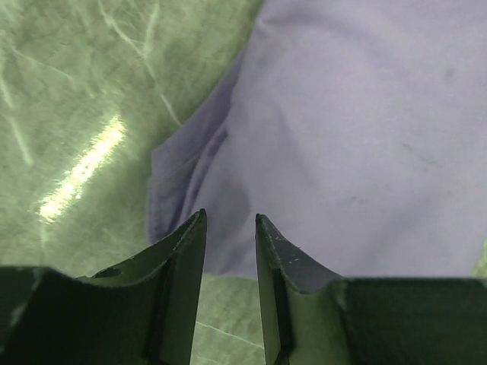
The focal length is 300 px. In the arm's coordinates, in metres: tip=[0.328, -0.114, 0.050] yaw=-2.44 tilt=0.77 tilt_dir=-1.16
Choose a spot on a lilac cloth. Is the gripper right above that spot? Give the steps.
Lilac cloth: at (344, 129)
Where the gripper would land: (219, 207)
Error right in the picture ≈ 0.078 m
Error up in the picture ≈ 0.047 m
Picture right, in the arm's axes = (cos(yaw), sin(yaw)) = (cos(-2.44), sin(-2.44)) = (-0.764, -0.645)
Picture up, in the arm's axes = (-sin(yaw), cos(yaw)) = (0.645, -0.764)
Move = error right * picture right + error up * picture up = 0.078 * (-0.764, -0.645) + 0.047 * (0.645, -0.764) = (-0.029, -0.086) m
Goal = tip + move = (0.328, -0.114) + (-0.029, -0.086) = (0.299, -0.200) m
Distance to move = sqrt((-0.029)^2 + (-0.086)^2) = 0.091 m
Lined up (within 0.02 m)? 0.091 >= 0.02, so no
